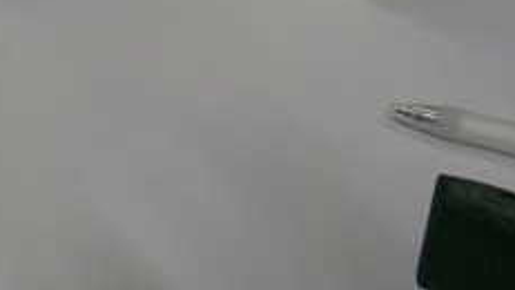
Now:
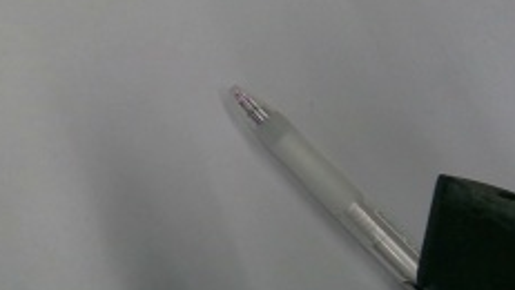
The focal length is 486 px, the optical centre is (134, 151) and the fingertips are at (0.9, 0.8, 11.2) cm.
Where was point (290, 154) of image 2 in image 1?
[475, 133]
